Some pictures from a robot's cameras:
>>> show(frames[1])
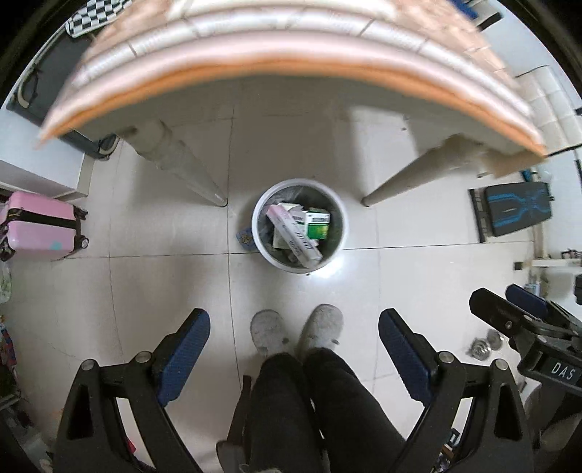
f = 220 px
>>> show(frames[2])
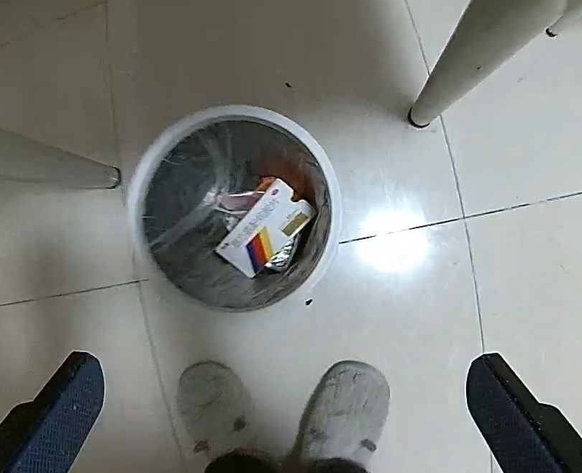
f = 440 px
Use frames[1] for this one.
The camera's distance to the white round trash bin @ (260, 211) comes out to 63 cm.
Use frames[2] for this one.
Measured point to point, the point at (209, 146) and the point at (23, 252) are 42 cm apart.
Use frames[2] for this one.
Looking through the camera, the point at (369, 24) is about 63 cm away.
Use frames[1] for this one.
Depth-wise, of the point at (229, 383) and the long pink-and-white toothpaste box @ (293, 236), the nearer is the long pink-and-white toothpaste box @ (293, 236).
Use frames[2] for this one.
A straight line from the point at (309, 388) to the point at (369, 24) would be 57 cm long.
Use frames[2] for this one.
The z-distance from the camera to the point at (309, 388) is 64 cm.
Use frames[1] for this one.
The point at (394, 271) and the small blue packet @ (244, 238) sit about 57 cm from each other.
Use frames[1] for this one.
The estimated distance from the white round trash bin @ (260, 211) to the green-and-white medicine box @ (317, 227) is 17 cm.
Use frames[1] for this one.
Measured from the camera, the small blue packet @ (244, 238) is 76 cm away.
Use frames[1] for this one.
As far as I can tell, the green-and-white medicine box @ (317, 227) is 61 cm from the camera.
